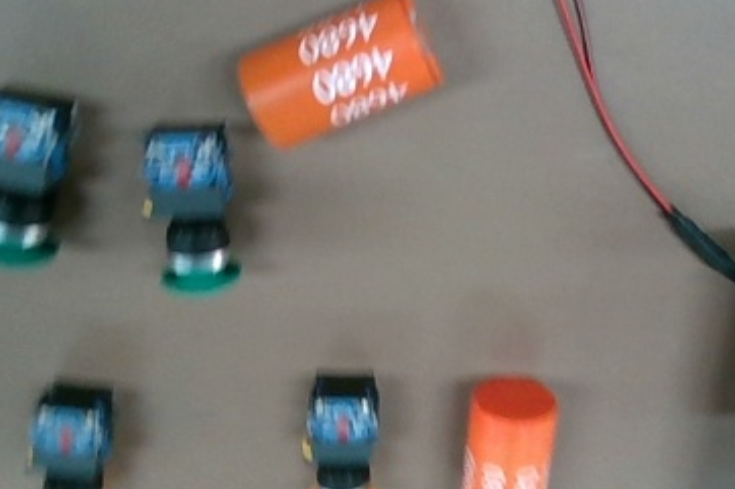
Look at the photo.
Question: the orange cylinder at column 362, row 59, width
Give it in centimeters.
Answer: 4.4

